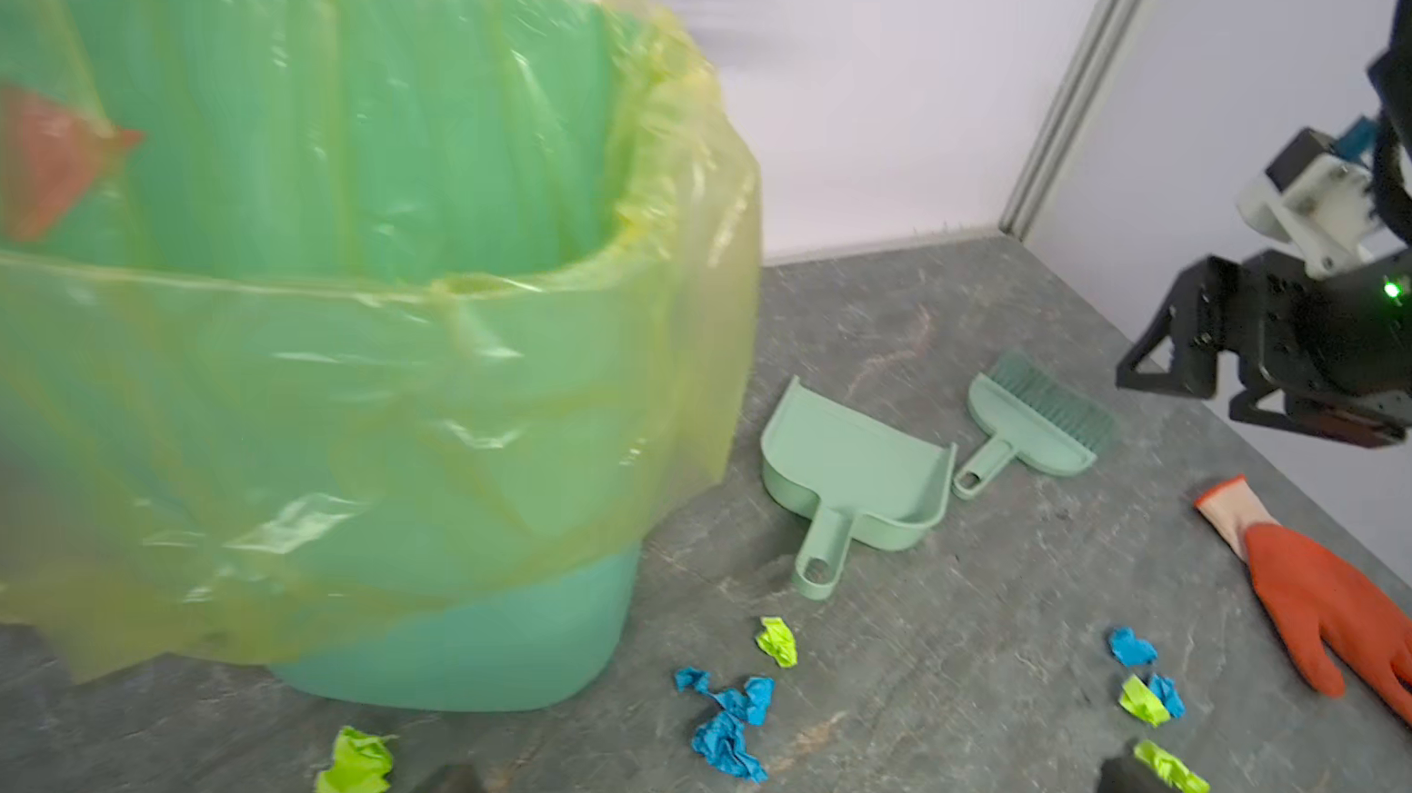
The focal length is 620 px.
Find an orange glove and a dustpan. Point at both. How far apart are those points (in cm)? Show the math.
Orange glove: pixel (1325, 605), depth ≈ 45.1 cm
Dustpan: pixel (852, 472), depth ≈ 47.6 cm
Offset across the image ≈ 35.6 cm
Depth offset = 47.6 − 45.1 = 2.5 cm
Total distance = √(offset across the image² + depth offset²) = √(35.6² + 2.5²) = 35.7 cm
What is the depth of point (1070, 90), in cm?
71.5
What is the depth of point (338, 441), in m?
0.147
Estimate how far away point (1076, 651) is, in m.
0.412
